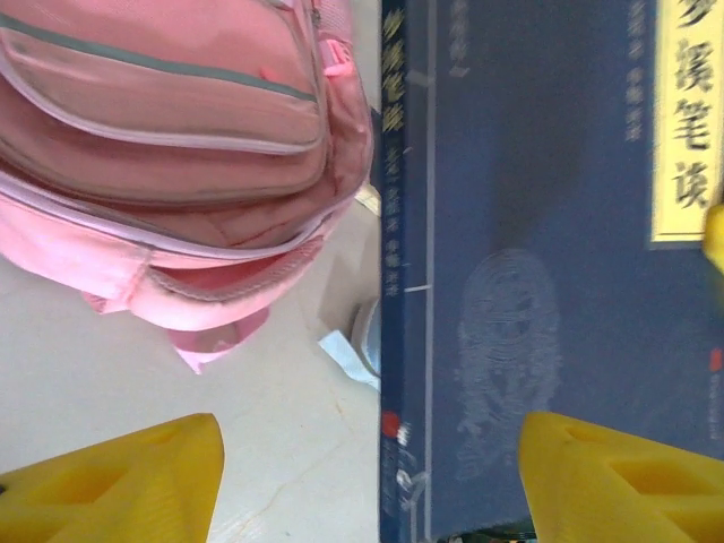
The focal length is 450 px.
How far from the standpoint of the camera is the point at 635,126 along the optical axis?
0.434 feet

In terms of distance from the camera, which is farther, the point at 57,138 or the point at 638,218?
the point at 57,138

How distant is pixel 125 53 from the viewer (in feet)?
0.836

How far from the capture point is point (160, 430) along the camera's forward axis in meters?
0.084

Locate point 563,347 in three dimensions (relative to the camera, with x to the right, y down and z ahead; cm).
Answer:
(5.8, 2.3, 12.8)

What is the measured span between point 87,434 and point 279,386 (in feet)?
0.436

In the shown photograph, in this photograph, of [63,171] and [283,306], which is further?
[283,306]

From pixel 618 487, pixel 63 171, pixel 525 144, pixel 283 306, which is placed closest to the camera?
pixel 618 487

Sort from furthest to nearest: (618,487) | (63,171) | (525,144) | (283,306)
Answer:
(283,306) > (63,171) > (525,144) > (618,487)

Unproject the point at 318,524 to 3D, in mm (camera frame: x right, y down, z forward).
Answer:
(-34, 195, 337)

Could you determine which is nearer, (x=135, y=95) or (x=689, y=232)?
(x=689, y=232)

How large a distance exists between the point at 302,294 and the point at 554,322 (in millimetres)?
277

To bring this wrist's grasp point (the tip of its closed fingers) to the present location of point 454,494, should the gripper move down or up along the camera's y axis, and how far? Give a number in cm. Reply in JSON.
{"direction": "down", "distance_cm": 2.5}

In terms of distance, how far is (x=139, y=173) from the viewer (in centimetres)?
24.4

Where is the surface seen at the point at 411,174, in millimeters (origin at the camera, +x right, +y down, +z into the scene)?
(11, -22, 105)

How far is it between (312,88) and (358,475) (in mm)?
330

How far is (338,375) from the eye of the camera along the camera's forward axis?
389 mm

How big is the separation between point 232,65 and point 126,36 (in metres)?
0.071

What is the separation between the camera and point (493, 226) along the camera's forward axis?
11.7 centimetres

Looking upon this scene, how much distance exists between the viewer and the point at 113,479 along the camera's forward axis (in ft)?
0.235

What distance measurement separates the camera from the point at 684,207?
141 mm

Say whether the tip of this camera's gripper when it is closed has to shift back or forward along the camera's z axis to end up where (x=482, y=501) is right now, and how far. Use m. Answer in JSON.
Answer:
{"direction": "forward", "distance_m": 0.026}

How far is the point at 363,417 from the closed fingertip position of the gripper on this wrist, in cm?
32.0

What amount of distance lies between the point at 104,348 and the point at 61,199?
9.9cm

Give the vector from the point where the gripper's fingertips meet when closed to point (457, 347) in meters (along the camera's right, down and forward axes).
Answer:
(0.023, -0.014, 0.021)

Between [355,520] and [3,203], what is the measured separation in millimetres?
328

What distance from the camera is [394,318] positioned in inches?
4.34
